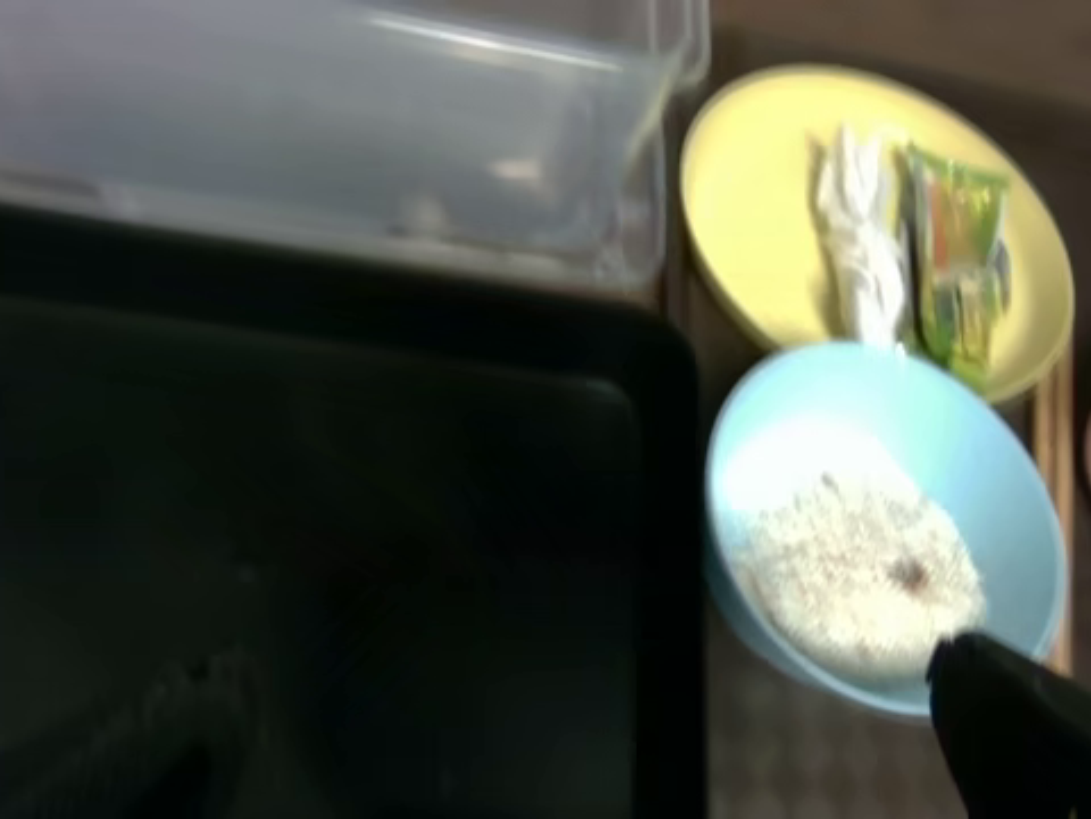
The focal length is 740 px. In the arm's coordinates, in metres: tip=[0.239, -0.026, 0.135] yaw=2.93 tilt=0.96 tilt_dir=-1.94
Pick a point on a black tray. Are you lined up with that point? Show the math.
Black tray: at (317, 467)
Spot straight below the gripper: (482, 742)
Gap right in the image ≈ -0.061 m
Gap up in the image ≈ 0.082 m
Image right, in the arm's axes = (cos(yaw), sin(yaw)) = (cos(2.93), sin(2.93)) = (-0.978, 0.210)
Image up, in the arm's axes = (-sin(yaw), cos(yaw)) = (-0.210, -0.978)
Move = gap right · image right + gap up · image up = -0.061 · (-0.978, 0.210) + 0.082 · (-0.210, -0.978) = (0.042, -0.093) m
Target = tip + move = (0.239, -0.026) + (0.042, -0.093) = (0.281, -0.119) m
Distance to move = √(0.042² + (-0.093)²) = 0.102 m
Lined up (within 0.02 m)? 0.102 ≥ 0.02, so no
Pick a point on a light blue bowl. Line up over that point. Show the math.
Light blue bowl: at (830, 394)
Spot straight below the gripper: (482, 742)
Gap right in the image ≈ 0.117 m
Gap up in the image ≈ 0.117 m
Image right, in the arm's axes = (cos(yaw), sin(yaw)) = (cos(2.93), sin(2.93)) = (-0.978, 0.210)
Image up, in the arm's axes = (-sin(yaw), cos(yaw)) = (-0.210, -0.978)
Move = gap right · image right + gap up · image up = 0.117 · (-0.978, 0.210) + 0.117 · (-0.210, -0.978) = (-0.139, -0.090) m
Target = tip + move = (0.239, -0.026) + (-0.139, -0.090) = (0.100, -0.116) m
Distance to move = √((-0.139)² + (-0.090)²) = 0.166 m
Lined up before the move (within 0.02 m)? 0.166 ≥ 0.02, so no
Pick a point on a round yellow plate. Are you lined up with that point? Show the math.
Round yellow plate: at (780, 110)
Spot straight below the gripper: (482, 742)
Gap right in the image ≈ 0.121 m
Gap up in the image ≈ 0.279 m
Image right, in the arm's axes = (cos(yaw), sin(yaw)) = (cos(2.93), sin(2.93)) = (-0.978, 0.210)
Image up, in the arm's axes = (-sin(yaw), cos(yaw)) = (-0.210, -0.978)
Move = gap right · image right + gap up · image up = 0.121 · (-0.978, 0.210) + 0.279 · (-0.210, -0.978) = (-0.177, -0.247) m
Target = tip + move = (0.239, -0.026) + (-0.177, -0.247) = (0.062, -0.273) m
Distance to move = √((-0.177)² + (-0.247)²) = 0.304 m
Lined up (within 0.02 m)? 0.304 ≥ 0.02, so no
